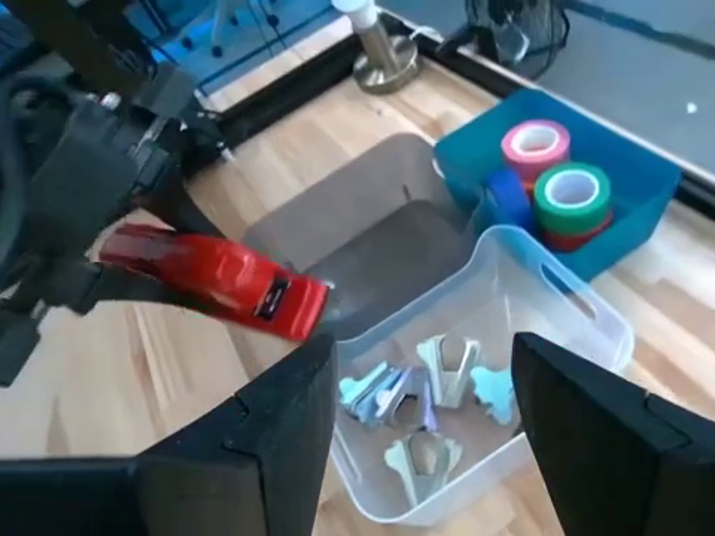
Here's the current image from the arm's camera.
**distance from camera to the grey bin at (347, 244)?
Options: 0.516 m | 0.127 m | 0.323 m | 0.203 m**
0.516 m

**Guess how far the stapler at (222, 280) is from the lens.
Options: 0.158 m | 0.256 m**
0.256 m

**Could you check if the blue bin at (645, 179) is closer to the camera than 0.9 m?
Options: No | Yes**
Yes

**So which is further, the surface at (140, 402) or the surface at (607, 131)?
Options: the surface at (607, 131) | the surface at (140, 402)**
the surface at (140, 402)

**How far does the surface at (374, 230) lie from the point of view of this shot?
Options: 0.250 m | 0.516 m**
0.516 m

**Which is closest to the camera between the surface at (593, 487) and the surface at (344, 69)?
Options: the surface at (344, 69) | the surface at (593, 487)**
the surface at (593, 487)

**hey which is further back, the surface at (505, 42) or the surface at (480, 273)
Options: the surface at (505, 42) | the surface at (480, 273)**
the surface at (505, 42)

